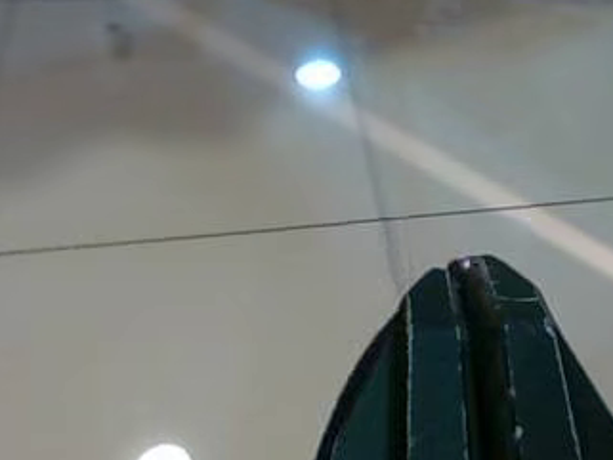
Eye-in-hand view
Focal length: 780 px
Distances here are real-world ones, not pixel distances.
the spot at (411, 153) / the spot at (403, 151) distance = 12 millimeters.
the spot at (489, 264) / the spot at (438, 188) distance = 1023 millimeters.
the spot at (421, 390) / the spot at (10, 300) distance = 1007 millimeters.
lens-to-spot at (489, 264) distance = 95 millimeters.
